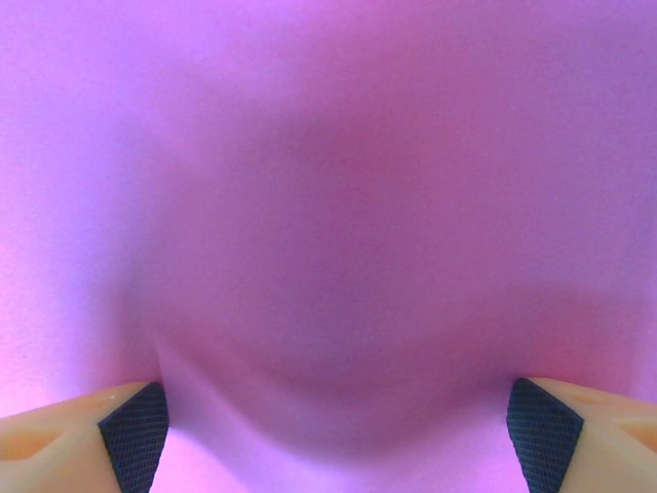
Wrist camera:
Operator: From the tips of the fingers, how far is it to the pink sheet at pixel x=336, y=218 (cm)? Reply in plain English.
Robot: The separation between the fingertips and the pink sheet at pixel x=336, y=218 measures 4.3 cm.
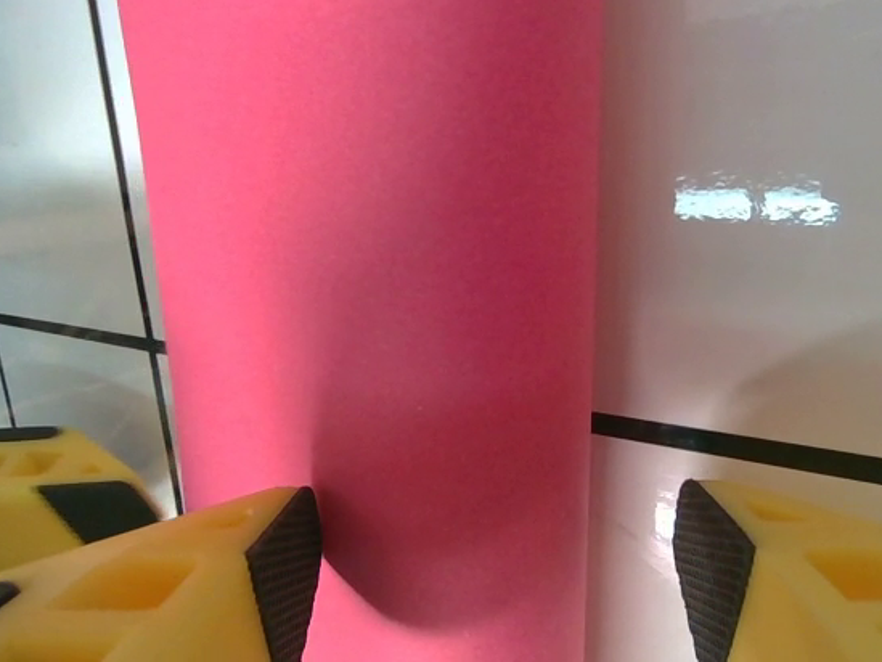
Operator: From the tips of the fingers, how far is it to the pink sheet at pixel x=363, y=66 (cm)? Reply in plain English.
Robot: The separation between the fingertips and the pink sheet at pixel x=363, y=66 measures 6.5 cm.
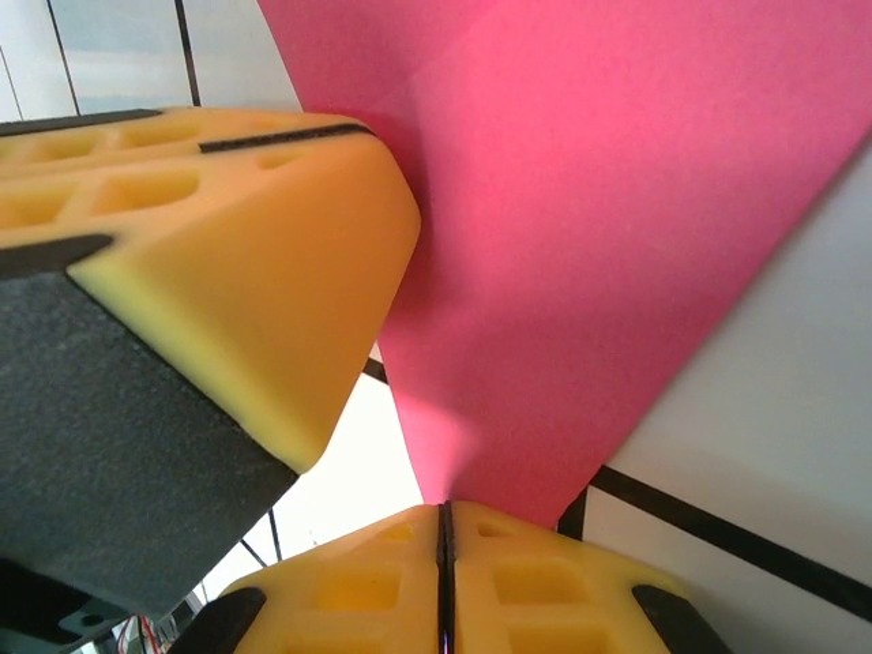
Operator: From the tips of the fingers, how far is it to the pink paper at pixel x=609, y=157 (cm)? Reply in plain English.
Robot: The separation between the fingertips and the pink paper at pixel x=609, y=157 measures 6.7 cm.
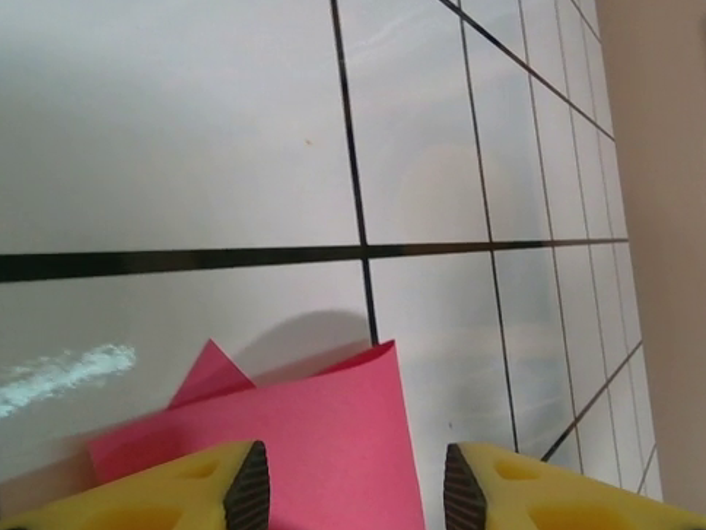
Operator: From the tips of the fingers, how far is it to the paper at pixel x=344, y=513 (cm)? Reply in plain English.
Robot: The separation between the fingertips and the paper at pixel x=344, y=513 measures 4.6 cm.
